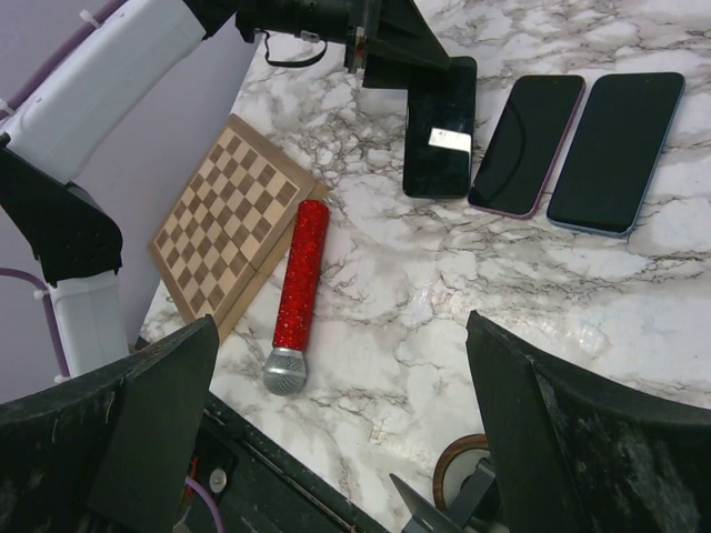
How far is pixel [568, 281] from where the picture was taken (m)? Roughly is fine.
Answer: 0.37
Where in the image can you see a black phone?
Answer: [441, 128]
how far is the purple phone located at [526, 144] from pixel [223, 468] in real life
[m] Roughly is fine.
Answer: 0.51
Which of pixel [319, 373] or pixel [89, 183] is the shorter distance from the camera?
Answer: pixel [319, 373]
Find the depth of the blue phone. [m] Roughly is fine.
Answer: 0.37
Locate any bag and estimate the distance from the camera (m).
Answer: Not in this picture
